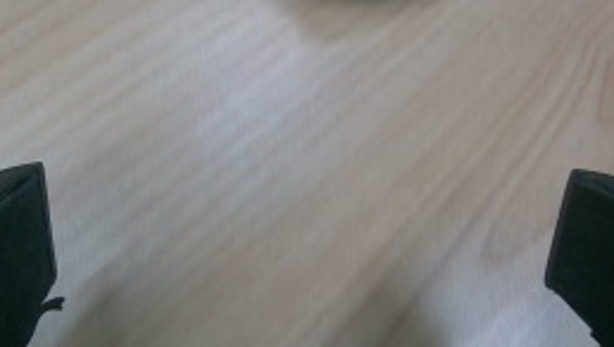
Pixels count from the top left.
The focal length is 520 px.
measured depth of the spot at pixel (x=327, y=269): 0.118 meters
the spot at pixel (x=148, y=117) z distance from camera: 0.125 meters
the spot at pixel (x=312, y=303) z-depth: 0.114 meters
distance camera to the spot at pixel (x=422, y=317): 0.117 meters
nearer item, the spot at pixel (x=581, y=281) vs the spot at pixel (x=574, y=27): The spot at pixel (x=581, y=281)
straight-line distance the spot at pixel (x=422, y=317) to the spot at pixel (x=327, y=269): 0.023 meters
the spot at pixel (x=558, y=165) depth value: 0.143 meters
Distance (the spot at pixel (x=312, y=303), the spot at pixel (x=574, y=27)): 0.121 meters
